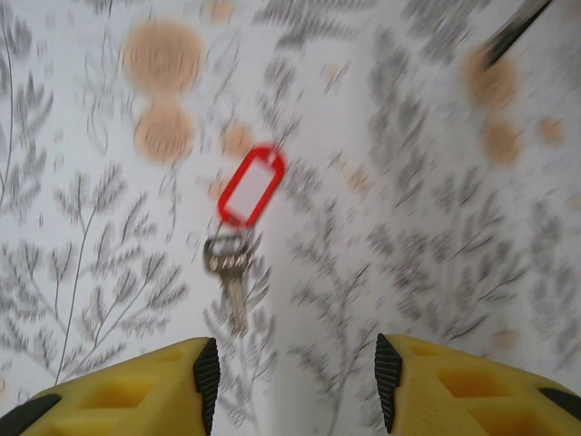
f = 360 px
Let me check the distance from the red tag at (247, 194) to the key at (227, 253). Roughly is fine.
About 3cm.
wondering how long the red tag is
Roughly is fine.
About 5cm.
Depth estimate for the key, please. Roughly is fine.
About 18cm.
Determine whether the red tag is narrower than 5cm.
Yep.
